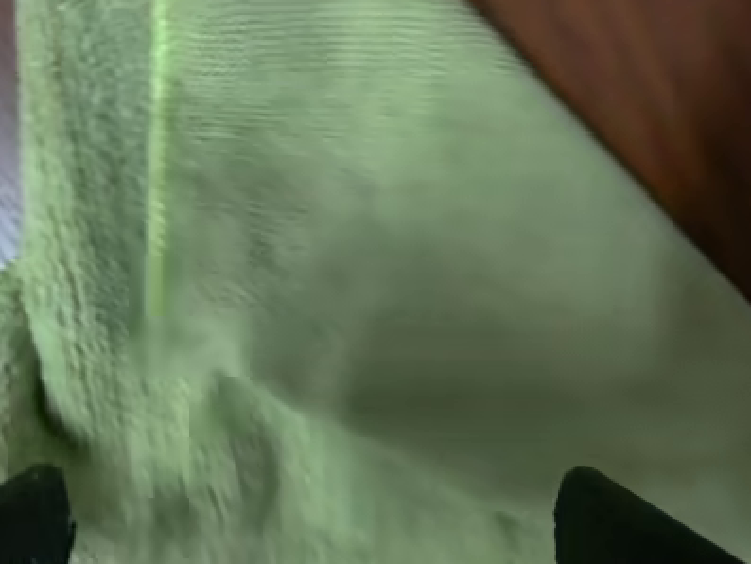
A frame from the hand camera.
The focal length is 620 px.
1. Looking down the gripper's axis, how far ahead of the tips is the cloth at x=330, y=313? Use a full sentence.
Along the gripper's pointing direction, the cloth at x=330, y=313 lies ahead of the fingertips by 7.9 centimetres.
